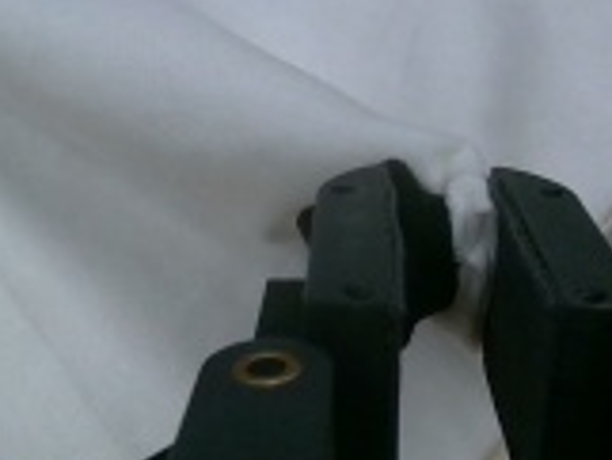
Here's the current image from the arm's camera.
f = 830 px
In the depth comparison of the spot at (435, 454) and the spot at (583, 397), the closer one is the spot at (583, 397).
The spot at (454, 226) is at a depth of 0.095 m.
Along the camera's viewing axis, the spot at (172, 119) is 0.153 m out.
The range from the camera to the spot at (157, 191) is 0.159 m.
